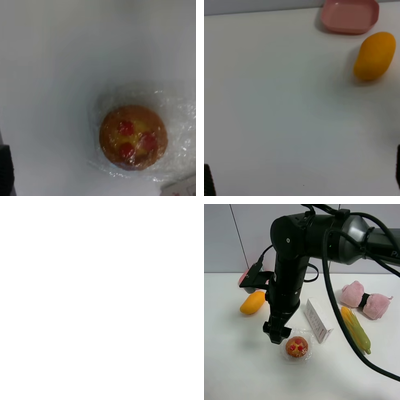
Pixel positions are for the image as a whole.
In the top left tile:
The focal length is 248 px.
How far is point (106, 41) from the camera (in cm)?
27.1
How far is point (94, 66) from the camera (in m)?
0.277
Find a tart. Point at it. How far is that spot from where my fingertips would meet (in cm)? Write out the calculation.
Where the fingertips would meet: pixel (117, 160), depth ≈ 12.0 cm
Tart: pixel (133, 137), depth ≈ 25.7 cm
Forward = object depth - fingertip depth = 25.7 - 12.0 = 13.7 cm
Right of the fingertips ≈ 2.0 cm
Down from the fingertips ≈ 1.0 cm
Distance = √(forward² + right² + down²) = √(13.7² + 2.0² + 1.0²) = 13.9 cm
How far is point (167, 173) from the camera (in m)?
0.291
